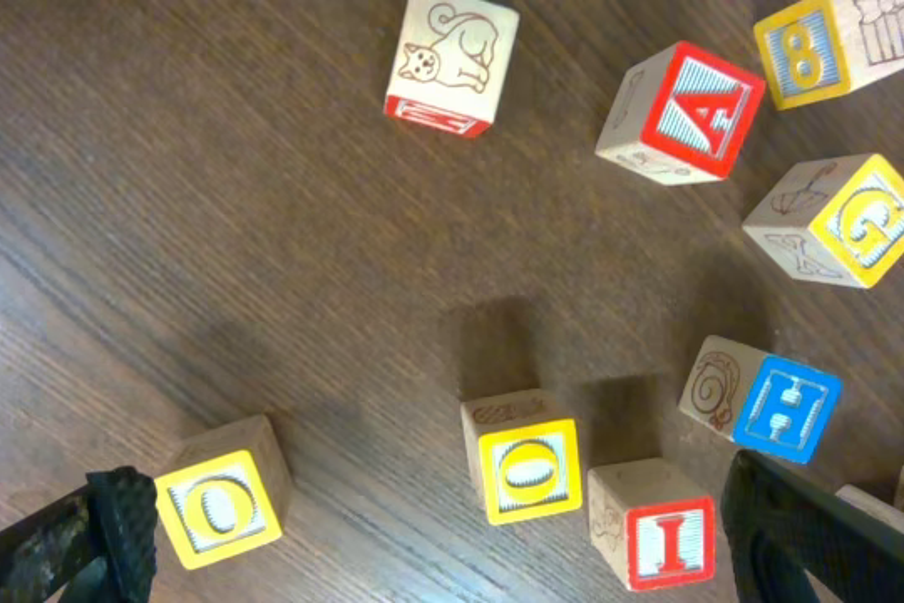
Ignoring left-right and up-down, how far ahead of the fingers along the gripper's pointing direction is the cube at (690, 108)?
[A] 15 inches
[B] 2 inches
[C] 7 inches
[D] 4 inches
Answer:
D
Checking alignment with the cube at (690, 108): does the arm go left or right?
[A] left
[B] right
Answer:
B
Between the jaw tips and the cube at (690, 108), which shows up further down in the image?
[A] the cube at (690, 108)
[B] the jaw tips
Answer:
B
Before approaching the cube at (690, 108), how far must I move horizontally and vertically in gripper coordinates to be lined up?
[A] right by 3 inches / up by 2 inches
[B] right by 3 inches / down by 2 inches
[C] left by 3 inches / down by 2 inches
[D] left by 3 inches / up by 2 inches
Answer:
A
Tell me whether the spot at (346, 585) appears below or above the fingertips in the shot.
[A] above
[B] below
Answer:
B
